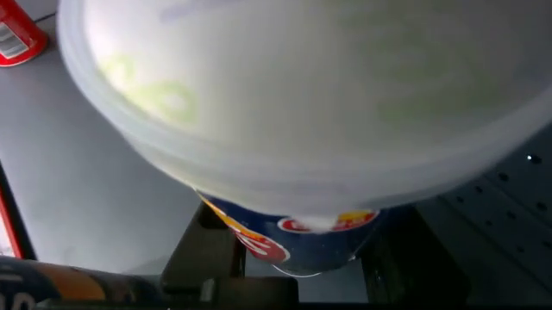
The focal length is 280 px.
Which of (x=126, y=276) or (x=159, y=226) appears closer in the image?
(x=126, y=276)

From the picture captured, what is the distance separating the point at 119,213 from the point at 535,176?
29.4 cm

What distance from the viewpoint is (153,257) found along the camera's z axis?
0.709 ft

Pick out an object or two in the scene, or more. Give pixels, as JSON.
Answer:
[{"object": "can", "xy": [301, 232]}]

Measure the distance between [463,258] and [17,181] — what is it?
1.235ft

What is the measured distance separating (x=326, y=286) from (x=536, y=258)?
0.147 meters

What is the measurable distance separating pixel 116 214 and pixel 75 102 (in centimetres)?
14.4

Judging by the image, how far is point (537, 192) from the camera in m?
0.170

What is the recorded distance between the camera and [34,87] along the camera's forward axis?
0.996ft

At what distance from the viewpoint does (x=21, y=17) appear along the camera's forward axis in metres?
0.299

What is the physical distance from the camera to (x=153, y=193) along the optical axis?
9.56 inches

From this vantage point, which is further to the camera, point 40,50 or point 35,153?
point 40,50

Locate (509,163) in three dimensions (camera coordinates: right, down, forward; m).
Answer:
(0.147, 0.005, 0.173)

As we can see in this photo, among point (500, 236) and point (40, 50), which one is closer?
point (500, 236)

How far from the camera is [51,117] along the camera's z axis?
0.930ft

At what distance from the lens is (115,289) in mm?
144

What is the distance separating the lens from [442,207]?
229mm

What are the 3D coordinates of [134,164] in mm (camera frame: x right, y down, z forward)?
(-128, 8, 258)
